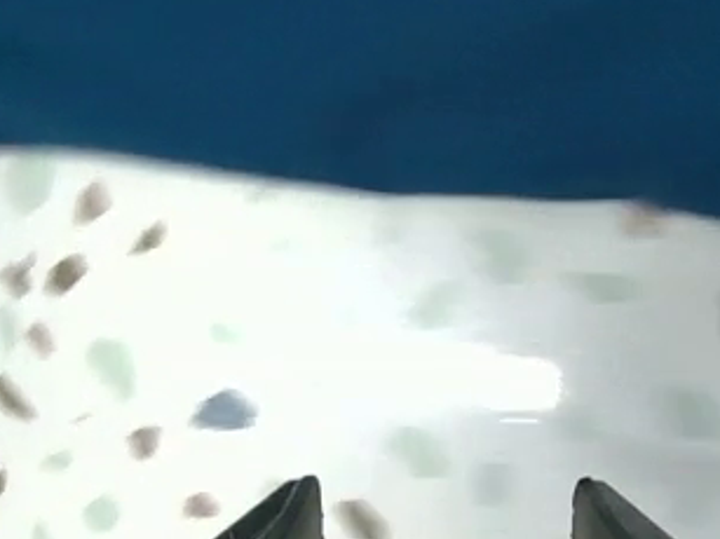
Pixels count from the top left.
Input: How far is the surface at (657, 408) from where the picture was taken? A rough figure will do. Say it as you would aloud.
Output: nineteen centimetres
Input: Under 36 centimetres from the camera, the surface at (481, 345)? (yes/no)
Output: yes
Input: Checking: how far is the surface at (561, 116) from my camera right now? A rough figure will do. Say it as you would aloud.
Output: nineteen centimetres
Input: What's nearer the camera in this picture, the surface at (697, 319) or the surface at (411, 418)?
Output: the surface at (697, 319)
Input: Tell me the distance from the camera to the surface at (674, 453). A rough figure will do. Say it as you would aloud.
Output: nineteen centimetres
